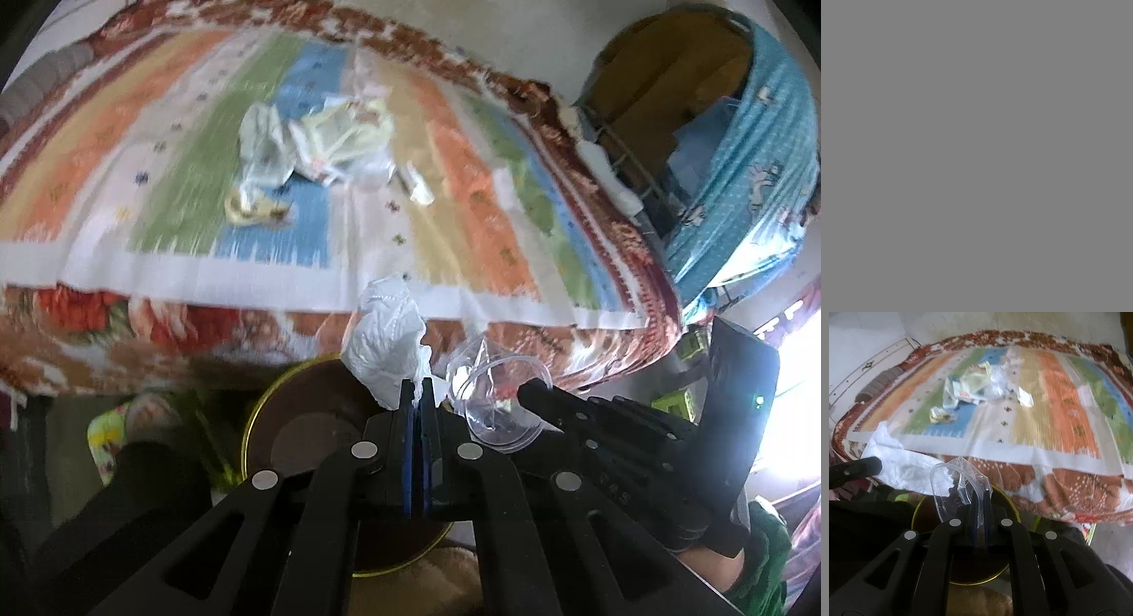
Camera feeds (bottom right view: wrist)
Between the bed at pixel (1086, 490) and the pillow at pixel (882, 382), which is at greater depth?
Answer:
pillow
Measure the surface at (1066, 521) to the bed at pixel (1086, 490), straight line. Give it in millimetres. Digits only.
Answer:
181
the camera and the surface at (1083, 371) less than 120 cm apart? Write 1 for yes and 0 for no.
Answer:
1
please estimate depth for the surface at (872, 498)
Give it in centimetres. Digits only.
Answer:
70.4
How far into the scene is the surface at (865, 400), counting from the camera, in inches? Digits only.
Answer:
25.8
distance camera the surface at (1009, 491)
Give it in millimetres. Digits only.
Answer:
310
